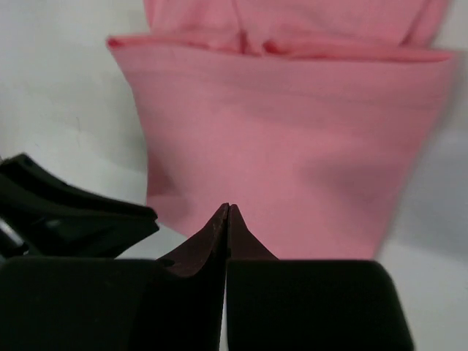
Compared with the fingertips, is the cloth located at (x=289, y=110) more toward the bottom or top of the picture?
Top
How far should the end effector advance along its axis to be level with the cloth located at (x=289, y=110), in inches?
3.3 in
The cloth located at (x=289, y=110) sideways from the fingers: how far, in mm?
Right 40 mm
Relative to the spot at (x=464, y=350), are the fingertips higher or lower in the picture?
Higher
